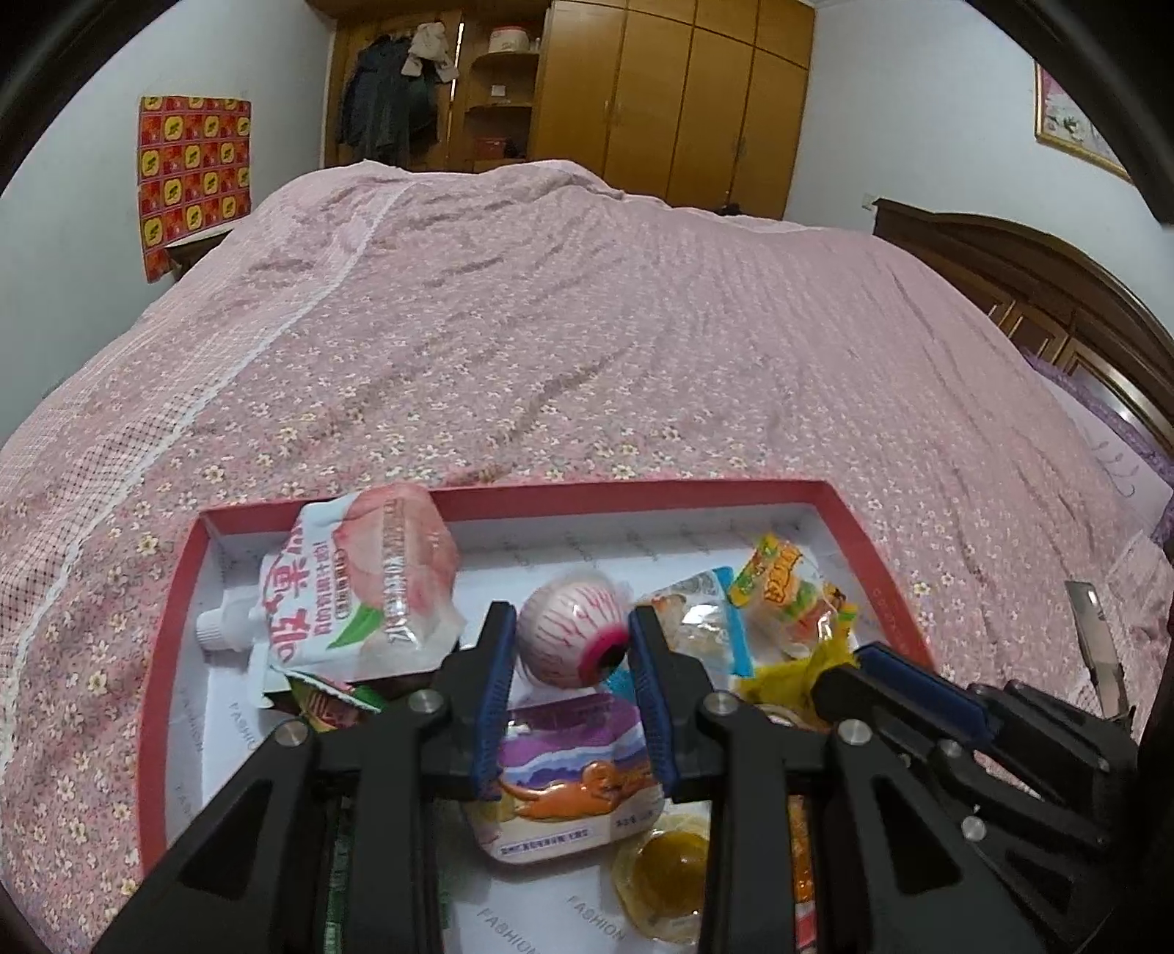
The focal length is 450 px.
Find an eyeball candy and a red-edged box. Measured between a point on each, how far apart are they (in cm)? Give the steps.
Eyeball candy: pixel (572, 627), depth: about 10.4 cm
Red-edged box: pixel (650, 534), depth: about 19.1 cm
Gap in the image plane: about 3.7 cm
Depth gap = 19.1 - 10.4 = 8.7 cm
Distance = sqrt(gap in the image plane^2 + depth gap^2) = sqrt(3.7^2 + 8.7^2) = 9.5 cm
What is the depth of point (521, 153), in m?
2.111
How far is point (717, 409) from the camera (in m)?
0.322
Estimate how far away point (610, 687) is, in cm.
13.2
